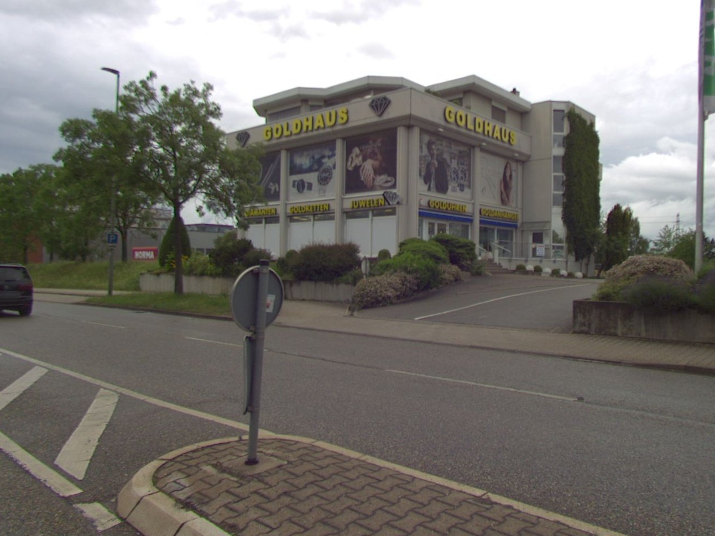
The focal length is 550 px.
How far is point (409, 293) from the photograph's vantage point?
1953 centimetres

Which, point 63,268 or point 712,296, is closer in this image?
point 712,296

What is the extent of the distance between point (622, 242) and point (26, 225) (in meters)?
58.1

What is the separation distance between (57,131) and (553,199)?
29204mm

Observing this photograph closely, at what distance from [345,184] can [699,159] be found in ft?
77.2

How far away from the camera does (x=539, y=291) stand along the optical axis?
19.5 m

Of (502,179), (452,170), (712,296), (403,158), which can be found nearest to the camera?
(712,296)

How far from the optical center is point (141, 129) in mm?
21078

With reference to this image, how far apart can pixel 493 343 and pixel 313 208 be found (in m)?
24.6

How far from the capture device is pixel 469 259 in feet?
83.0

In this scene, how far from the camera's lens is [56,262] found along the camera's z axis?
61784 mm

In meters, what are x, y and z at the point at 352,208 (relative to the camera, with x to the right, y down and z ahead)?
(-0.22, -3.37, 32.10)

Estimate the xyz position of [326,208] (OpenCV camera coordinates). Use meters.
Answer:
(-1.81, -3.50, 33.55)

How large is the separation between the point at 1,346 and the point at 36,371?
367cm

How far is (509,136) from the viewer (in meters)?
35.5

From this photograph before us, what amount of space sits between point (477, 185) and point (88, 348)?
1062 inches

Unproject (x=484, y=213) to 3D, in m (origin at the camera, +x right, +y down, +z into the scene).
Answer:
(8.14, -3.39, 34.44)

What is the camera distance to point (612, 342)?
417 inches

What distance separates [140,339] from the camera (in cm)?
1236

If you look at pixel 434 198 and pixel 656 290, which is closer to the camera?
pixel 656 290

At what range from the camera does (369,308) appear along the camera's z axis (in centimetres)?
1906

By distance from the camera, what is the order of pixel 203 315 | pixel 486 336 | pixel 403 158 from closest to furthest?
pixel 486 336
pixel 203 315
pixel 403 158

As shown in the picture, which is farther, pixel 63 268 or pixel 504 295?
pixel 63 268
